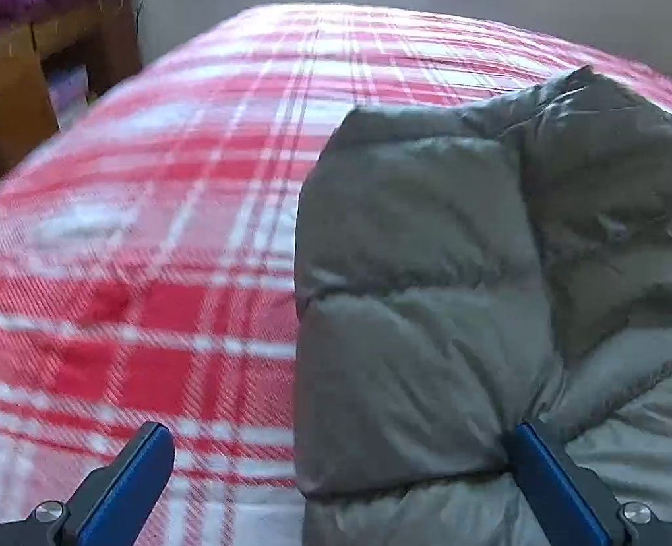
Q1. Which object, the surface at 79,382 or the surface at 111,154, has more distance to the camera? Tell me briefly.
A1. The surface at 111,154 is further away.

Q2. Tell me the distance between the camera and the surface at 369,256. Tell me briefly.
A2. Depth: 112mm.

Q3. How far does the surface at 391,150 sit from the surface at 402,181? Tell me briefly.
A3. Looks like 13mm.

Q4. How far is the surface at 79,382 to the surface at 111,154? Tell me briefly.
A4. I'd say 220mm.

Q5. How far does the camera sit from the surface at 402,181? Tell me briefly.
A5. It's roughly 121mm from the lens.

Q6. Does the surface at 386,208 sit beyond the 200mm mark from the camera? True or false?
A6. False

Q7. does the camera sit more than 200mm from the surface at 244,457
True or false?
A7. False

